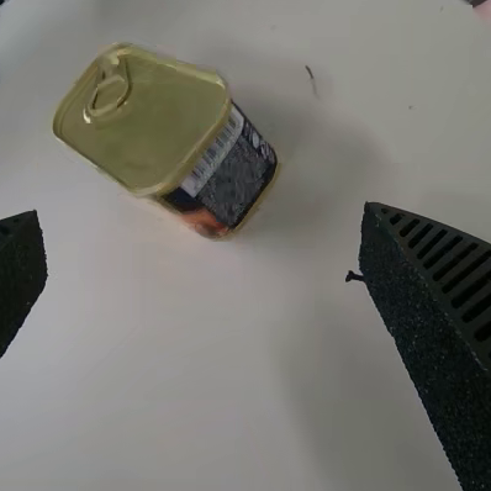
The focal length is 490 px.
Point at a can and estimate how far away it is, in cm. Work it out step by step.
Pixel: (154, 120)
Edges: (131, 191), (216, 74)
Span in pixels = √((216 - 131)² + (191 - 74)²) = 145 px
Actual span ≈ 5.6 cm
Depth = focal length × actual span / span in pixels = 490 × 5.6 / 145 = 18.9 cm
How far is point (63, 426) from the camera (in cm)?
21.4
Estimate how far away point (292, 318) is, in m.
0.179
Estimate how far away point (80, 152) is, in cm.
21.4
